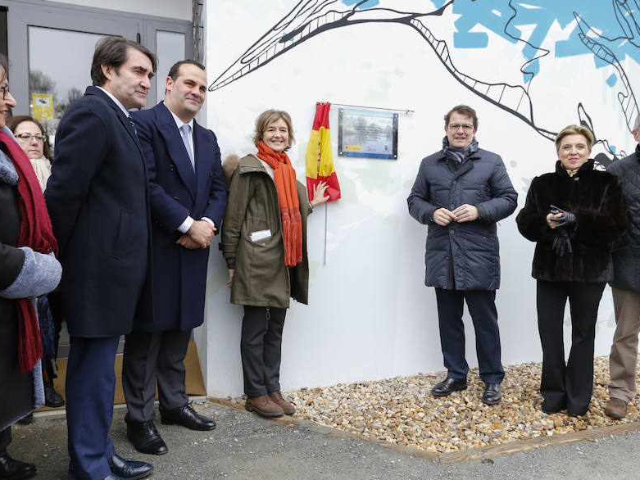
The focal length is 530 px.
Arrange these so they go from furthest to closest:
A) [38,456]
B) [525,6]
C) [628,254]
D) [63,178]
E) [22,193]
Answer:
1. [525,6]
2. [628,254]
3. [38,456]
4. [63,178]
5. [22,193]

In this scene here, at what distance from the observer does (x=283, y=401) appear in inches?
137

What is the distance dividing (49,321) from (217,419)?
1155mm

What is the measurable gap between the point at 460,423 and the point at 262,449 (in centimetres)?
127

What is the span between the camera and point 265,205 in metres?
3.32

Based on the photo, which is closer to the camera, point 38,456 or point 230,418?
point 38,456

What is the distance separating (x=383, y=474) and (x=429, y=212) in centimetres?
175

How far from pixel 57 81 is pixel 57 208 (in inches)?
101

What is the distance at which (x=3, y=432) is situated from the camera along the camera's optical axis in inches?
98.0

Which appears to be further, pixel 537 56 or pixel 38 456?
pixel 537 56

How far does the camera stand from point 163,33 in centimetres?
451

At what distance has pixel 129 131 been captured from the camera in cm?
238

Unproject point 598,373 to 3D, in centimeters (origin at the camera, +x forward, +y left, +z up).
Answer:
(427, -231, -110)

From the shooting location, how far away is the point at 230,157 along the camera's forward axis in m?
3.48

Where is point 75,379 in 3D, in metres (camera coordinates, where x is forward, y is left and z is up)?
(2.28, 1.04, -0.60)

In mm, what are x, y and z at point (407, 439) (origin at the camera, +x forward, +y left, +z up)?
(3103, -521, -1185)

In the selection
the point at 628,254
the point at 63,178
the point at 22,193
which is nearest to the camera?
the point at 22,193

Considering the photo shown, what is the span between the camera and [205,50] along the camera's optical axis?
3.61m

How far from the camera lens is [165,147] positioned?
294cm

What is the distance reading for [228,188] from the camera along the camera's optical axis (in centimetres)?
335

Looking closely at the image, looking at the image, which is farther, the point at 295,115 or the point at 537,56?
the point at 537,56

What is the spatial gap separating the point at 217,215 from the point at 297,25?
1.60 metres

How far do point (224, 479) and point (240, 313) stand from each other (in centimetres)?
129
